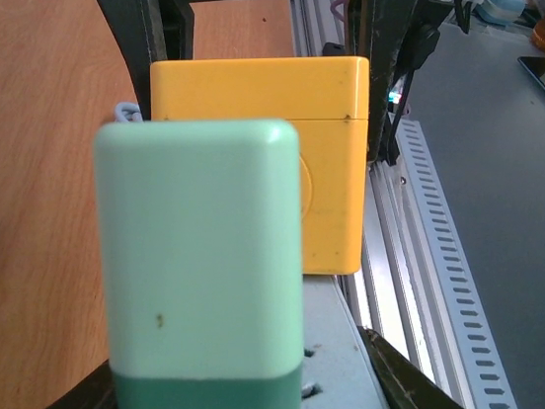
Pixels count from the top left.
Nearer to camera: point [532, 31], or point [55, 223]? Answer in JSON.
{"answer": "point [55, 223]"}
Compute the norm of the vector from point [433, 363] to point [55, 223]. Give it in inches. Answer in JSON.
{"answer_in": 12.7}
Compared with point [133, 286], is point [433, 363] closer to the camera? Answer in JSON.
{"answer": false}
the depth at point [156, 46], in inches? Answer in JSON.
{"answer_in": 4.4}
